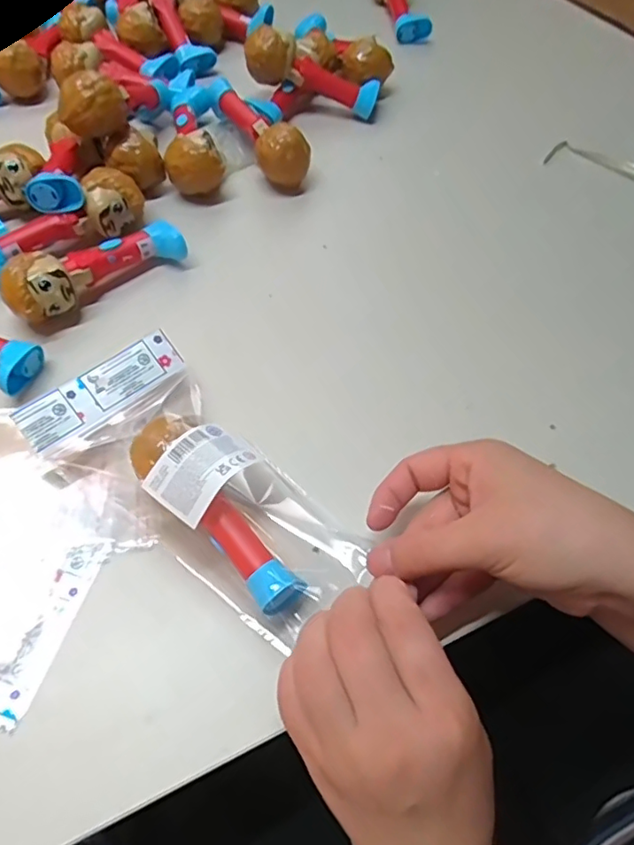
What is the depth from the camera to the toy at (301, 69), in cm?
51.5
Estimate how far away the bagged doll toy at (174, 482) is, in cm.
31.3
